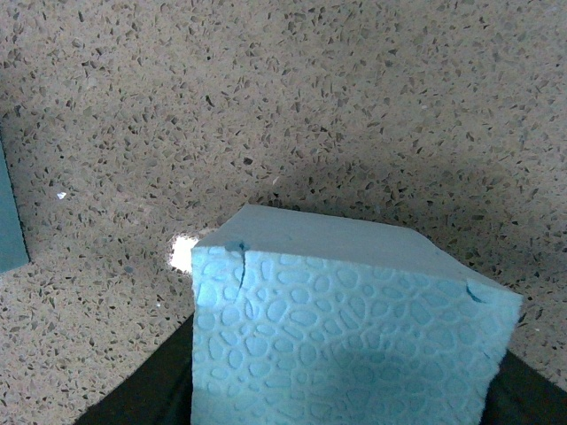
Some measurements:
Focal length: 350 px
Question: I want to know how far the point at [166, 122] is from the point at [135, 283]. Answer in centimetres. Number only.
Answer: 6.1

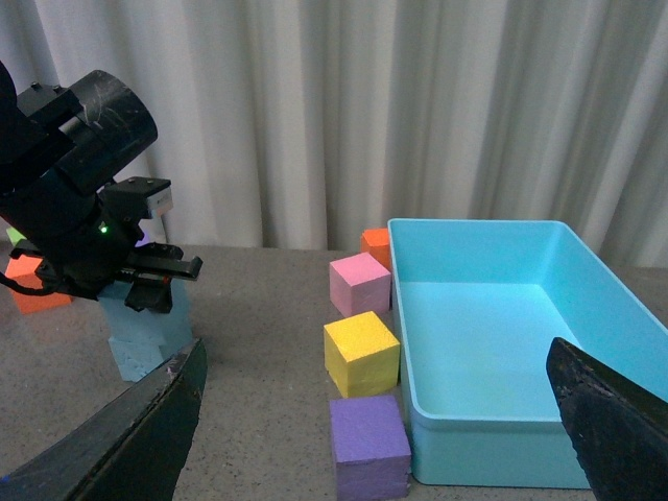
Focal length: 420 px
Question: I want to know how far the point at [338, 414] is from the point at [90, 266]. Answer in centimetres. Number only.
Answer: 23.8

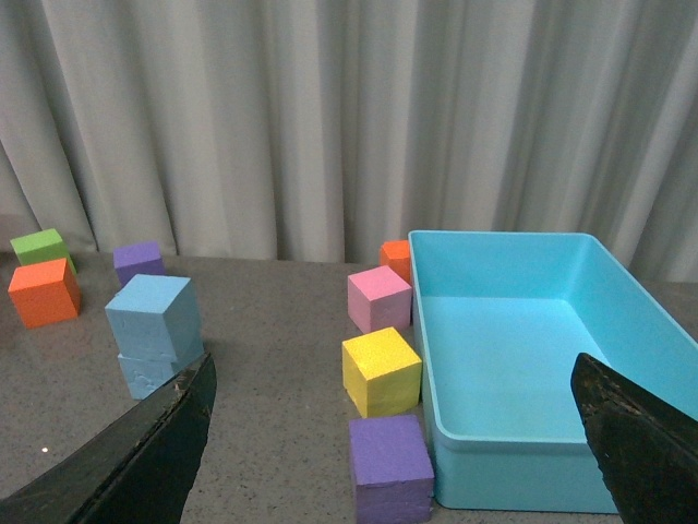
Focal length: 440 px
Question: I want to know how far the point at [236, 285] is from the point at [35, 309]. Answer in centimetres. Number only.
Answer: 25.8

